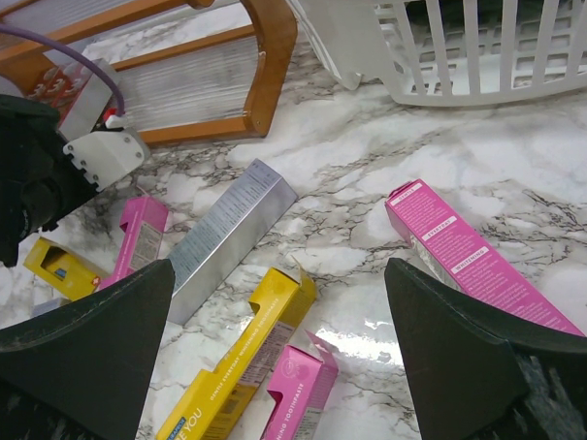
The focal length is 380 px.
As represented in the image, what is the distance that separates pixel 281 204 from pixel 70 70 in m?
0.489

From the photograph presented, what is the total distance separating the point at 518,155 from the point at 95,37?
84.6cm

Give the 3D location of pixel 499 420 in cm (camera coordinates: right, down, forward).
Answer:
(3.8, 3.7, 6.9)

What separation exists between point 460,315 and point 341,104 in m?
0.353

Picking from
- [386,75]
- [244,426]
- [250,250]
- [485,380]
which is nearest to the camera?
[485,380]

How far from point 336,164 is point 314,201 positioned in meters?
0.043

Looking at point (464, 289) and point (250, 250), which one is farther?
point (250, 250)

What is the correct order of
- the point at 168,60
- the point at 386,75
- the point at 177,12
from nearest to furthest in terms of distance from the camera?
the point at 386,75, the point at 168,60, the point at 177,12

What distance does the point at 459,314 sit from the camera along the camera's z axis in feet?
0.291

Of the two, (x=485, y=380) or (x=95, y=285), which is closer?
(x=485, y=380)

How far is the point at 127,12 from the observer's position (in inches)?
14.16

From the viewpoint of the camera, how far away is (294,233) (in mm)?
359

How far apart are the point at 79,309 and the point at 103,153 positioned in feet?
1.191

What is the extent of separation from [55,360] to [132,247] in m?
0.337

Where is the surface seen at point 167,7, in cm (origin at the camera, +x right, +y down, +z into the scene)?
(-11.4, -19.3, 34.1)

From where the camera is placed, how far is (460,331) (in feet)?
0.274

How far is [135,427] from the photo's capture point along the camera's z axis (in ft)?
0.374

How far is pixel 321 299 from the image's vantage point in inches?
12.50

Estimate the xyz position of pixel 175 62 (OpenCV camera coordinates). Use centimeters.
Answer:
(-18.1, -24.1, 57.8)

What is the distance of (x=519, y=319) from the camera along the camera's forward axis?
3.41 inches

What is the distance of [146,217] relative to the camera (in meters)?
0.413

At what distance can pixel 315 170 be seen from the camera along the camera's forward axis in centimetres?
38.3

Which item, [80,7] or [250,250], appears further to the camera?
[80,7]
